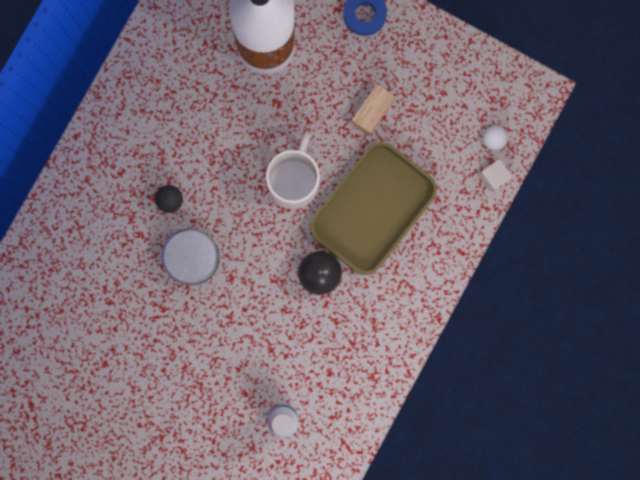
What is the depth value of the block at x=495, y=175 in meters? Around 1.82 m.
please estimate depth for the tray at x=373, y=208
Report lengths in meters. It's about 1.85 m away.
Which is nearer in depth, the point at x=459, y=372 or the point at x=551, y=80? That would be the point at x=551, y=80.
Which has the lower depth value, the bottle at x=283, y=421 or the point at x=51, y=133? The bottle at x=283, y=421, I think.
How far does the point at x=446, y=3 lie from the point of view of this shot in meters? Looks like 2.69 m.
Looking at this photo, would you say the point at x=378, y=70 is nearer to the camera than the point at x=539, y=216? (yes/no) yes
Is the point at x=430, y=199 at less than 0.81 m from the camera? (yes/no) no
